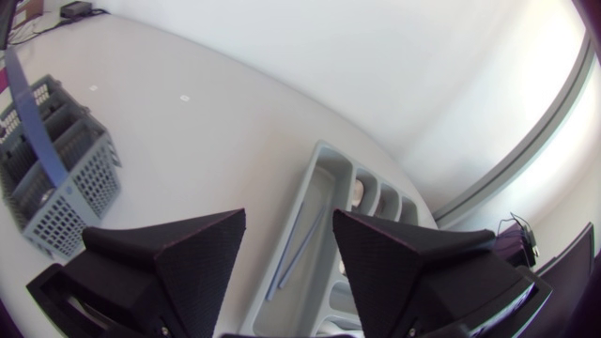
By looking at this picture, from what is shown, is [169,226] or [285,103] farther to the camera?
[285,103]

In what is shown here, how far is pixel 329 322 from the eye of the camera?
22.9 centimetres

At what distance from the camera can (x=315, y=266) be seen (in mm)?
291

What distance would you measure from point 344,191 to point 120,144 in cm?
39.8

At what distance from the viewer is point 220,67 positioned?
1.758 ft

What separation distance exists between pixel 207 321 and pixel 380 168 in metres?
0.569

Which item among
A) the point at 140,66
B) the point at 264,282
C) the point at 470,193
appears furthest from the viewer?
the point at 470,193

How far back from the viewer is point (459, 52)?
415 mm

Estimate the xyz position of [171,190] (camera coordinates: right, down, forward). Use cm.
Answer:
(-17.6, 4.7, 27.4)

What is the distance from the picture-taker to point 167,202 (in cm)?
26.0

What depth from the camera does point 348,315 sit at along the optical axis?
0.722ft

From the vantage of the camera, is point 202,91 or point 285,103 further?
point 285,103

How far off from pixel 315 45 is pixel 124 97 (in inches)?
19.66

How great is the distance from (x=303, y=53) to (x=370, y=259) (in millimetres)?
593

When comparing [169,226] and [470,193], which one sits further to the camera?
[470,193]

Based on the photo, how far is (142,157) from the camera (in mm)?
279

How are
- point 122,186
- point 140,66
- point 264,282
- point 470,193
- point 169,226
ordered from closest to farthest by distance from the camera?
point 169,226, point 264,282, point 122,186, point 140,66, point 470,193

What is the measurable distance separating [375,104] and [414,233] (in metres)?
0.616

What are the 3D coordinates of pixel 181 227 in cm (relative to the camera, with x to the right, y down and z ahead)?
(-3.9, 2.5, 6.6)

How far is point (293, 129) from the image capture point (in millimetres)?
493

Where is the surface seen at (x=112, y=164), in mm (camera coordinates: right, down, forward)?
(-221, 8, 194)

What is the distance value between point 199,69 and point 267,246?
18.25 inches

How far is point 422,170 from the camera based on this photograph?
2.348 ft
